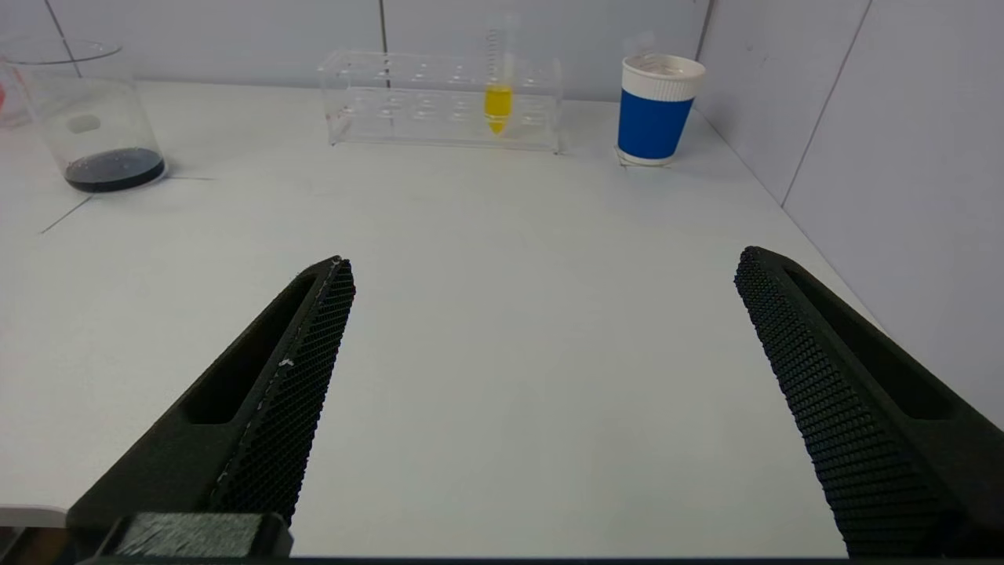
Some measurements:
grip width for the blue paper cup at 671,75:
2.4 in
depth of the blue paper cup at 671,75:
19.6 in
real length of the blue paper cup at 671,75:
4.3 in
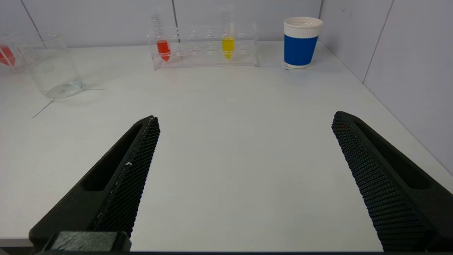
depth of the blue paper cup at 302,27:
17.3 in
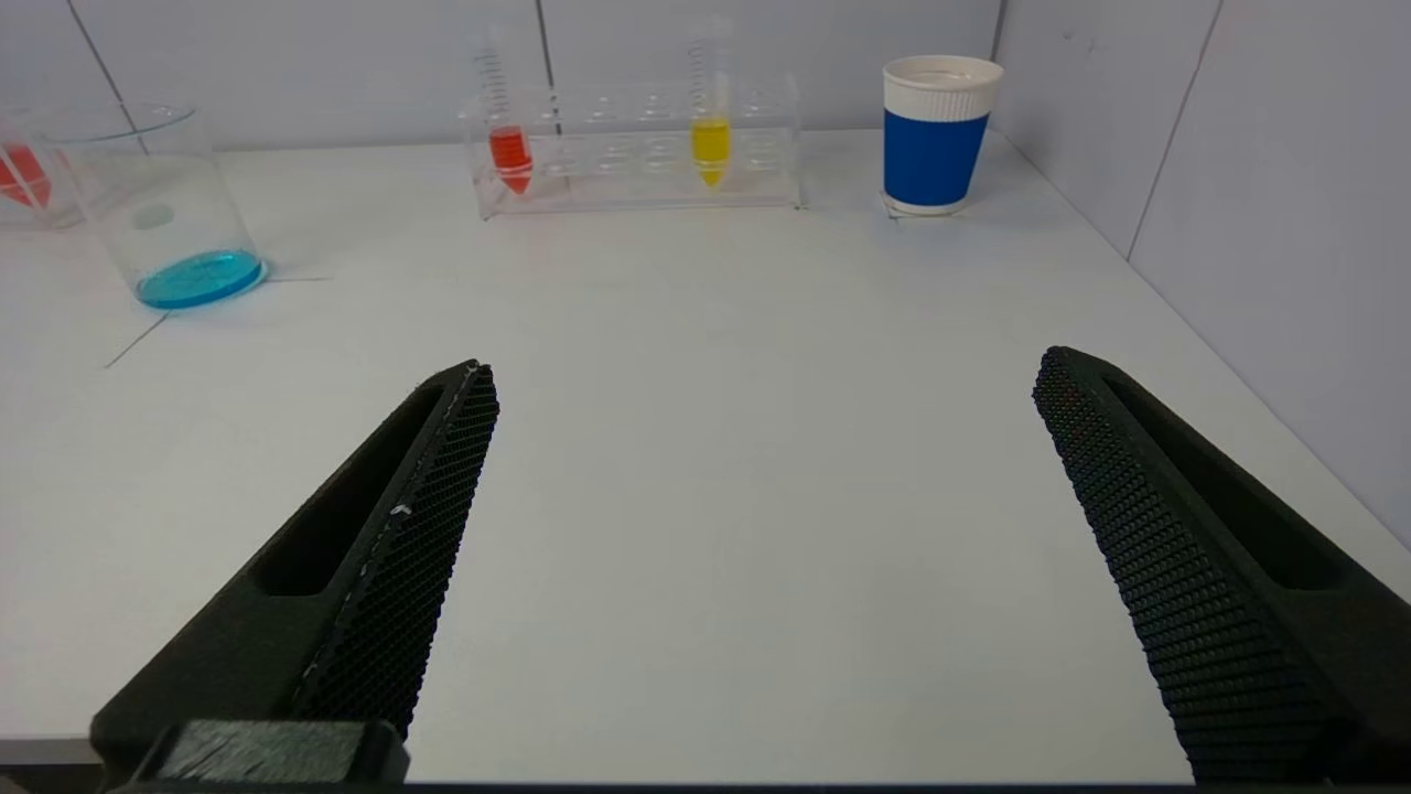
depth of the blue-and-white paper cup at 938,95:
17.6 in
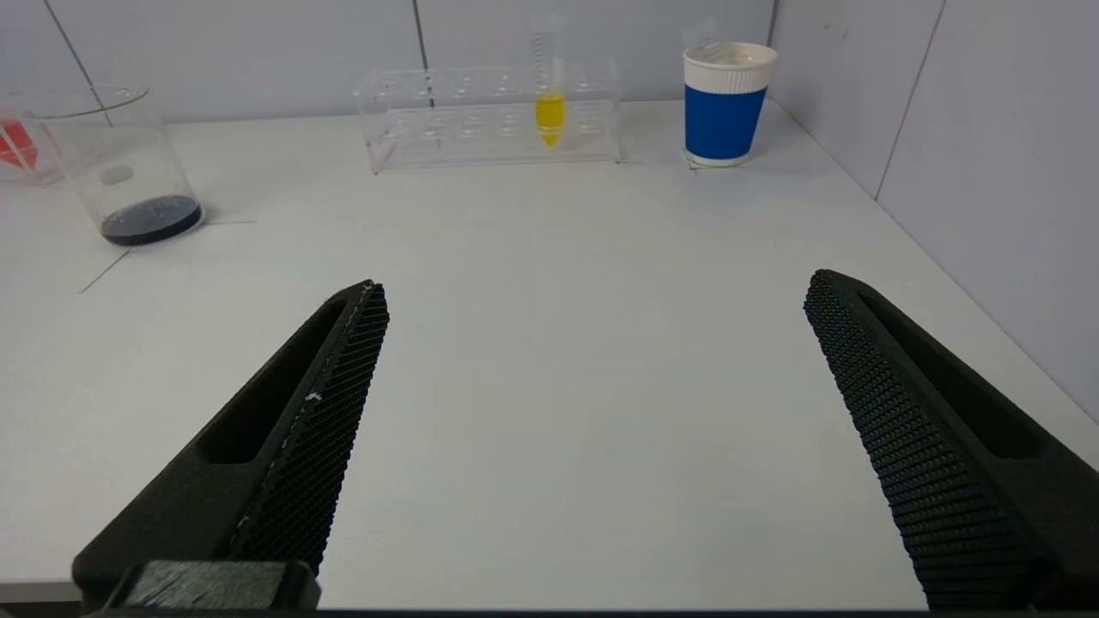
depth of the blue paper cup at 726,67:
17.5 in
